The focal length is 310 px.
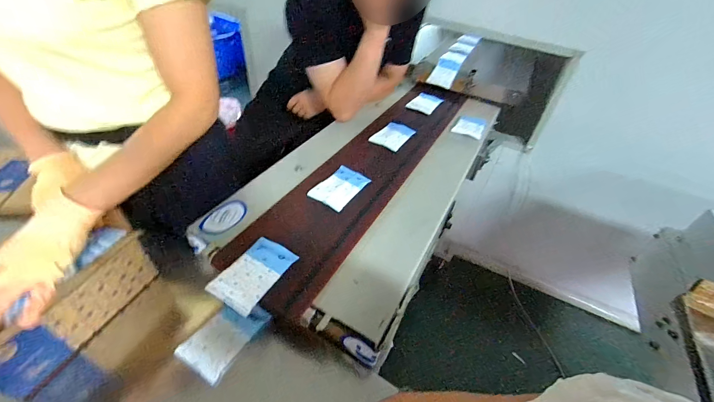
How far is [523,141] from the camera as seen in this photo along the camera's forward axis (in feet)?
4.02

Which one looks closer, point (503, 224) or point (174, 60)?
point (174, 60)

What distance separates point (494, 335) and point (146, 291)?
1395mm

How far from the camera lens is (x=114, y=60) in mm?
458

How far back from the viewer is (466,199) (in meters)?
1.62

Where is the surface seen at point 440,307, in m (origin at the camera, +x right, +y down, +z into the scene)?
(0.426, 0.541, 1.592)

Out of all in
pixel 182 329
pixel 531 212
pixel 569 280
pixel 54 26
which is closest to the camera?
pixel 54 26

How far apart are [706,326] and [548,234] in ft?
2.63

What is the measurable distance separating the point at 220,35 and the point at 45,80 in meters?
1.28

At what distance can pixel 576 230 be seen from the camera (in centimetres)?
122.1

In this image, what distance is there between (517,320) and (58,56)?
64.77 inches

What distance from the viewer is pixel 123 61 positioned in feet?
1.52

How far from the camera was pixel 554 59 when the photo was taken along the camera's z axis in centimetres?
100.1

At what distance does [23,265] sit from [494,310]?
1.55 metres

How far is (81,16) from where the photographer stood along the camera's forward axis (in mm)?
414

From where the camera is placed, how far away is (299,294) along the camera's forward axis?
0.60m

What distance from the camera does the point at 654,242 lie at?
86.8 cm

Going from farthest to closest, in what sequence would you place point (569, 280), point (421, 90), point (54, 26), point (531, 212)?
point (569, 280)
point (531, 212)
point (421, 90)
point (54, 26)

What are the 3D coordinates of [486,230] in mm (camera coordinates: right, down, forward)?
(703, 162, 1692)

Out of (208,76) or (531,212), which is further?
(531,212)

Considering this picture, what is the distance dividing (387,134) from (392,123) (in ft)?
0.19

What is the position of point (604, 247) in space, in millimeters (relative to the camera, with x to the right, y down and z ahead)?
(930, 176, 1170)

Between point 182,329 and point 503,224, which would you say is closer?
point 182,329
